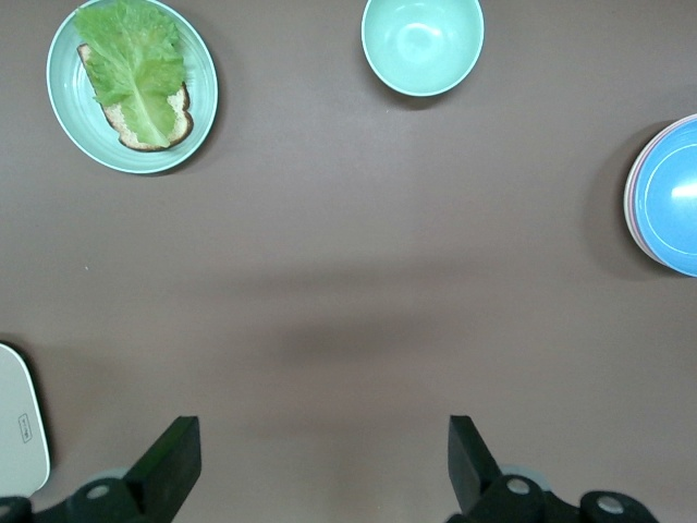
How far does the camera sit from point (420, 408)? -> Roughly 597 mm
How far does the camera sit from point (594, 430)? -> Roughly 605 mm
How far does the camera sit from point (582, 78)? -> Roughly 521 mm
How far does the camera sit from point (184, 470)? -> Roughly 137 mm
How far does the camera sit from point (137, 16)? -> Roughly 484 mm
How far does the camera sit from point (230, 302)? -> Roughly 570 mm
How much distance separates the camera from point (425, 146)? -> Roughly 534 mm
